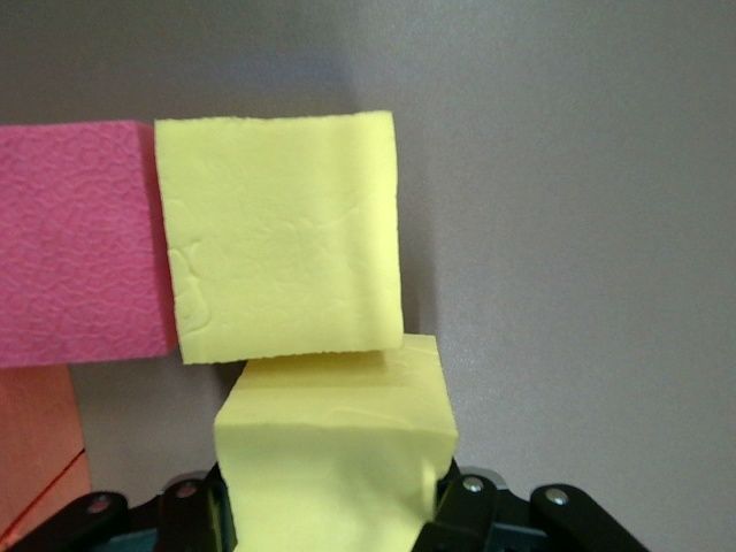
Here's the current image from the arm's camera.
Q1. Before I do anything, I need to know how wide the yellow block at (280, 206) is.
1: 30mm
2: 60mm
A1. 2: 60mm

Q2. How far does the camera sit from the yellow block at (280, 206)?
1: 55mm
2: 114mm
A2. 2: 114mm

